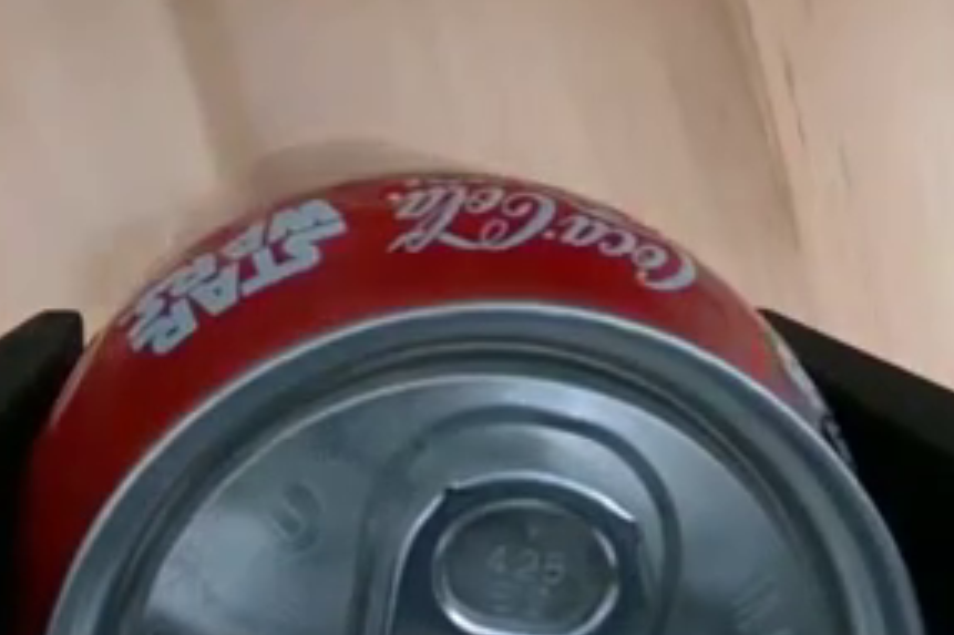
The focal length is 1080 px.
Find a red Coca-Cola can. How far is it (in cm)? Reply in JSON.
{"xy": [447, 510], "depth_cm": 7.2}
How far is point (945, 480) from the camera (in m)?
0.07
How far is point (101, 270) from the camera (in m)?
0.28
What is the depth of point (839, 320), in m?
0.28
